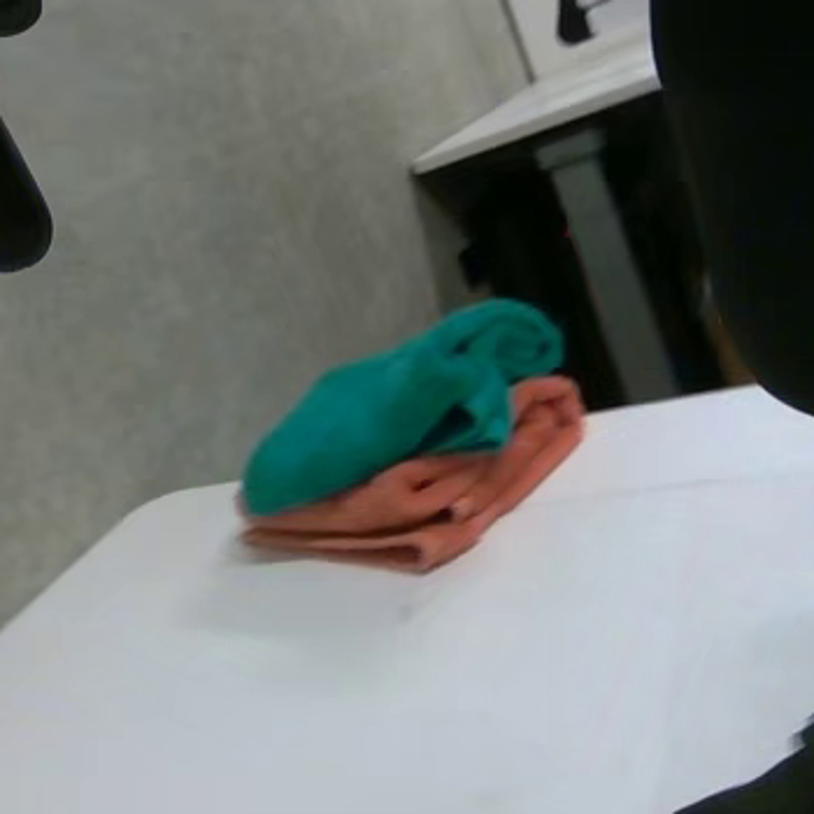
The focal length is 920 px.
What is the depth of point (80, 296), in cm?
93.0
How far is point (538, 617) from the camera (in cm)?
47.7
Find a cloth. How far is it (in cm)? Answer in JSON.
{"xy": [424, 512], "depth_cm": 56.2}
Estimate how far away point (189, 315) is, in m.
1.07
